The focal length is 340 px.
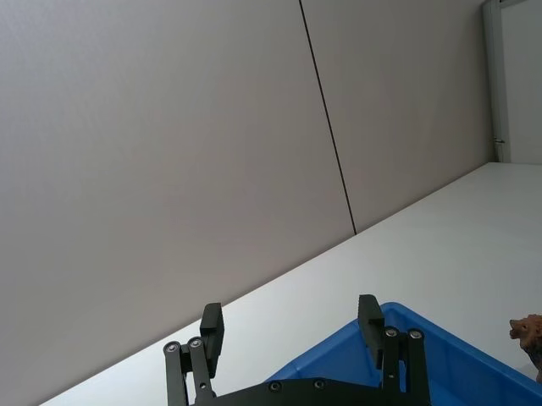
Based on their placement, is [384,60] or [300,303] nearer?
[300,303]

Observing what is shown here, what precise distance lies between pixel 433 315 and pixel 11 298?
52.2cm

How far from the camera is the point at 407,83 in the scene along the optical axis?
2.106 ft

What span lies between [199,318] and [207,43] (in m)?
0.421

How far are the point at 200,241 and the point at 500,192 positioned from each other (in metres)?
0.570

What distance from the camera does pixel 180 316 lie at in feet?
1.706

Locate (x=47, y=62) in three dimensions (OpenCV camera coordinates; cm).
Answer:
(-27.4, -16.6, 40.3)

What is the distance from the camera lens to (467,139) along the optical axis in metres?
0.741

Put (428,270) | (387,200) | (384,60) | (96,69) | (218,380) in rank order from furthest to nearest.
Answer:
(387,200) → (384,60) → (428,270) → (96,69) → (218,380)

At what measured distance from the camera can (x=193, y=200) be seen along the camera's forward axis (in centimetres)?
50.2

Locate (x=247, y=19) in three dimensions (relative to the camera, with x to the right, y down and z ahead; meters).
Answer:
(-0.037, -0.269, 0.498)

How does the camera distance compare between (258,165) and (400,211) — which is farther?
(400,211)

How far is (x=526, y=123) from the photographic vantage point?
26.64 inches

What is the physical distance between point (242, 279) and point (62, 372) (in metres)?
0.281

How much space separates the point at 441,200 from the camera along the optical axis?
0.679m

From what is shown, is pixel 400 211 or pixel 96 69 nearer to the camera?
pixel 96 69

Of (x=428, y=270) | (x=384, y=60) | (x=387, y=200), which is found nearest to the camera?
(x=428, y=270)

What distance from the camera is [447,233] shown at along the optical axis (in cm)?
56.0

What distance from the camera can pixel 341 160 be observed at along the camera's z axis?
0.610m

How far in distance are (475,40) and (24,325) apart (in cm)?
93.4

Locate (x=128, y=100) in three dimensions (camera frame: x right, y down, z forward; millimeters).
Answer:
(-194, -132, 447)

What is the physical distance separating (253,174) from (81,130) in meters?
0.248

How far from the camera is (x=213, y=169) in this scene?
0.510m
